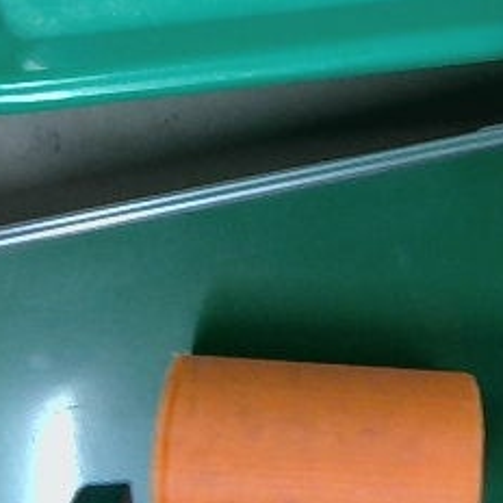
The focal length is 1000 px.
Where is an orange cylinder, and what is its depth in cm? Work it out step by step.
Pixel: (291, 452)
Opposite edges: (156, 443), (483, 465)
Span in pixels = sqrt((483 - 156)**2 + (465 - 443)**2) = 328 px
True span ~ 8.2 cm
Distance = focal length * true span / span in pixels = 1000 * 8.2 / 328 = 25.0 cm
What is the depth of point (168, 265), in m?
0.28
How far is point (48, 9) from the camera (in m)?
0.33
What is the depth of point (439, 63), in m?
0.31
